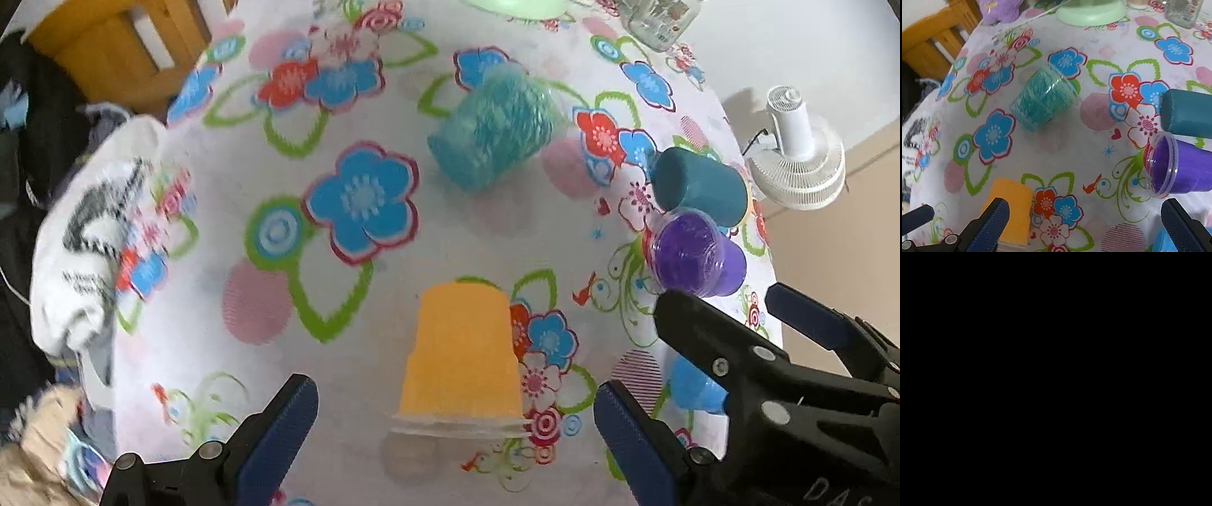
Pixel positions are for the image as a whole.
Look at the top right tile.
direct distance the green fan seen at x=1086, y=2–the spot at x=1197, y=236: 18.4 inches
the spot at x=1017, y=195 / the spot at x=956, y=77 distance: 13.6 inches
straight-line distance the spot at x=1163, y=249 to the spot at x=1059, y=176: 6.3 inches
camera depth of the green fan seen at x=1086, y=2: 14.4 inches
the spot at x=1087, y=70 depth value: 12.1 inches
